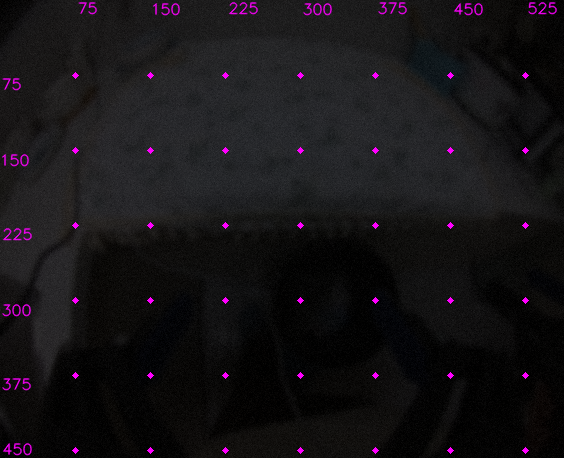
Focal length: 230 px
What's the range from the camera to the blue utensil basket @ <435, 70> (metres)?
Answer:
Estimated at 0.398 m.
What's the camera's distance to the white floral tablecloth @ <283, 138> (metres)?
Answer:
Around 0.303 m.
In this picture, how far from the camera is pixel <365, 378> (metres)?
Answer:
Approximately 0.909 m.
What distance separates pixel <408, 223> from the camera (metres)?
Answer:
Roughly 0.335 m.
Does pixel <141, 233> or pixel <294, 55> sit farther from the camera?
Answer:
Looks like pixel <294, 55>.
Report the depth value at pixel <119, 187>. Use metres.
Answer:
Roughly 0.258 m.
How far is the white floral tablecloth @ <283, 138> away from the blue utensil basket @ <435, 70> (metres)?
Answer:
Around 0.539 m, point to point.
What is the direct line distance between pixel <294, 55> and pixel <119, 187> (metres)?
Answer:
~0.477 m
